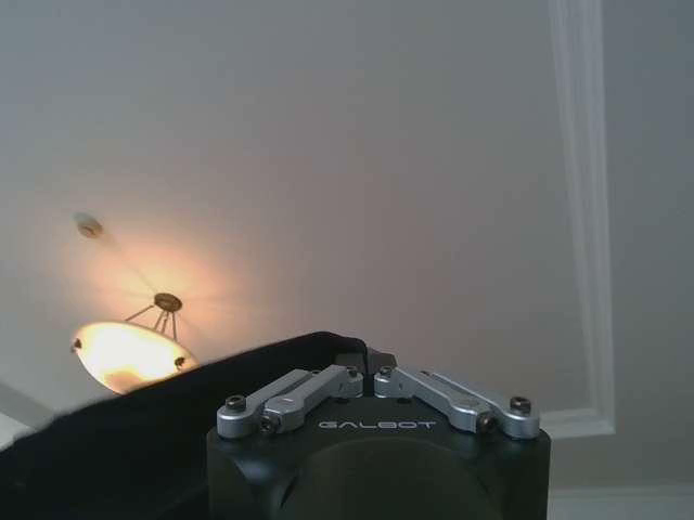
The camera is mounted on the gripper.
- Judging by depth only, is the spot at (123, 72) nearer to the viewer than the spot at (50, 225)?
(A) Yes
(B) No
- A
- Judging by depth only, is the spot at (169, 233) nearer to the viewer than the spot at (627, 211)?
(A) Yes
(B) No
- B
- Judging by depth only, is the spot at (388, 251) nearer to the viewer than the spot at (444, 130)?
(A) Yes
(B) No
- B
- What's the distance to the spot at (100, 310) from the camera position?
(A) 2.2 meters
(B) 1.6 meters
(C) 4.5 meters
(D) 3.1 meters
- B
